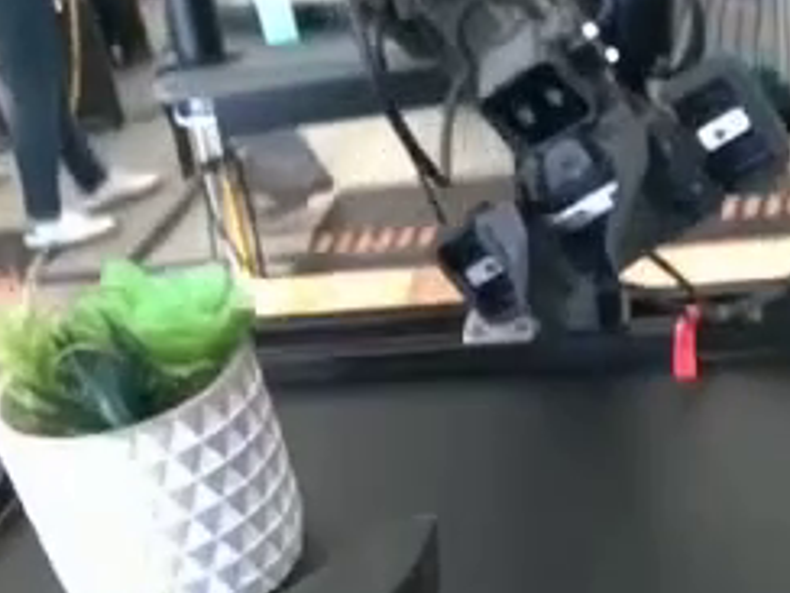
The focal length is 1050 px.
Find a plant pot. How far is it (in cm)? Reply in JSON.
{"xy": [163, 500], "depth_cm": 49.5}
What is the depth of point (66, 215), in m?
3.363
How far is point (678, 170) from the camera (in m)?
0.488
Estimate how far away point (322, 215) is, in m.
3.273
